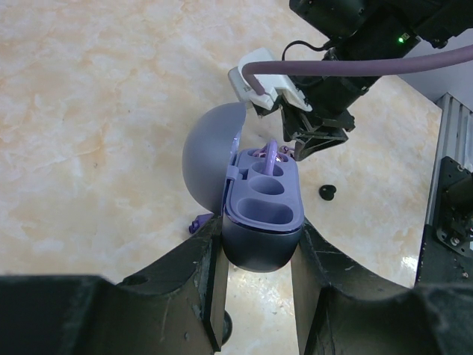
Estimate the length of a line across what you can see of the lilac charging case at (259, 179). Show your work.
Physical size ≈ 4.3 cm
Endpoints: (208, 210), (293, 160)
Apparent size = √((293 − 208)² + (210 − 160)²) = 99 px
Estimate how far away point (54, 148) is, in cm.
35.2
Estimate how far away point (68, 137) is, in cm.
36.3
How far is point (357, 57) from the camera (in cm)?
30.4
